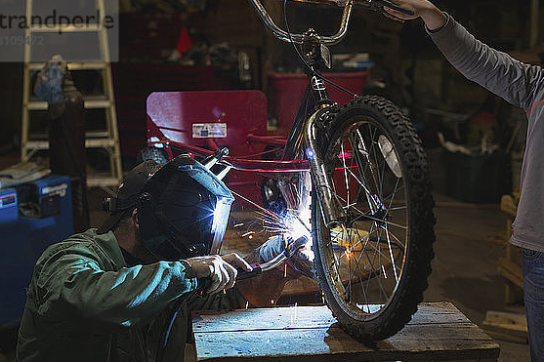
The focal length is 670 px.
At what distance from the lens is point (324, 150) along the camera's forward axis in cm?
197

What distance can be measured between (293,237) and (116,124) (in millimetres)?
4078

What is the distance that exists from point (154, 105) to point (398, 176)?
1407 millimetres

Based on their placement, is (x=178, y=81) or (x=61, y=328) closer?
(x=61, y=328)

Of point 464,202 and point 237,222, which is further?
point 464,202

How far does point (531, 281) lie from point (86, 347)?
1374 millimetres

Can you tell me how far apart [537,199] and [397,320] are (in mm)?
777

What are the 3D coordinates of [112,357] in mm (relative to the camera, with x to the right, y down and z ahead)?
(-443, 492, 1869)

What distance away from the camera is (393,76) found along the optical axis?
864 centimetres

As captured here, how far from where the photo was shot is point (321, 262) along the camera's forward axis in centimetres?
198

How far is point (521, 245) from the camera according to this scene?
7.02 ft

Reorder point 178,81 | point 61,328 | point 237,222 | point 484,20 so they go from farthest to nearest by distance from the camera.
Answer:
point 484,20 > point 178,81 > point 237,222 > point 61,328

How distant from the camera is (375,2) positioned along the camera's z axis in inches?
80.0

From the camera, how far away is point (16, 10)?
643 centimetres

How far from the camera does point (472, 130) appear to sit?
8003 mm

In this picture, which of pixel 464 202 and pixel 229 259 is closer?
pixel 229 259

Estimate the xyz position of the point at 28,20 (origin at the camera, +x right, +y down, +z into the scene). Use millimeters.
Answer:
(-1895, -1248, 5246)

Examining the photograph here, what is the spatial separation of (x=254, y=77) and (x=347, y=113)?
473 centimetres

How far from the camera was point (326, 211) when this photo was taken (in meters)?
1.83

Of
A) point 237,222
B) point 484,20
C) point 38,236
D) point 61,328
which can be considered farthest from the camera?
point 484,20

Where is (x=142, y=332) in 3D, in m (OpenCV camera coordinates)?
(-0.39, 0.46, 2.02)

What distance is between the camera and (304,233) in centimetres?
219

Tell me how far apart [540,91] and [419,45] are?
7414 millimetres
